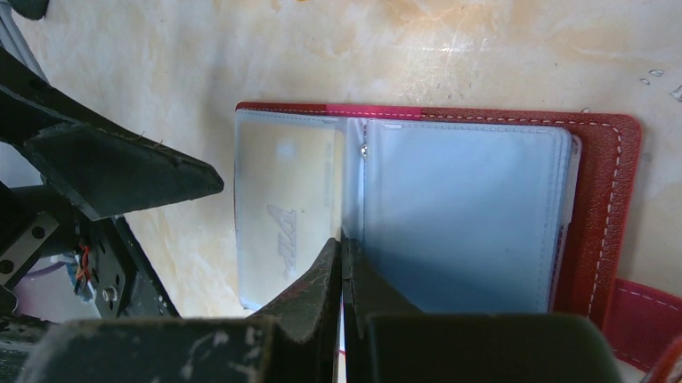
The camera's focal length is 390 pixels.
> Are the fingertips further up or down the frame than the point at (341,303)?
The fingertips are further up in the frame.
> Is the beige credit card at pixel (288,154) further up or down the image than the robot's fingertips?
In the image, the beige credit card at pixel (288,154) appears further up.
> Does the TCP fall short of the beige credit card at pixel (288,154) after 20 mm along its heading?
yep
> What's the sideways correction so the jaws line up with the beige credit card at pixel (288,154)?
The lateral shift required before the jaws line up with the beige credit card at pixel (288,154) is 23 mm to the left.
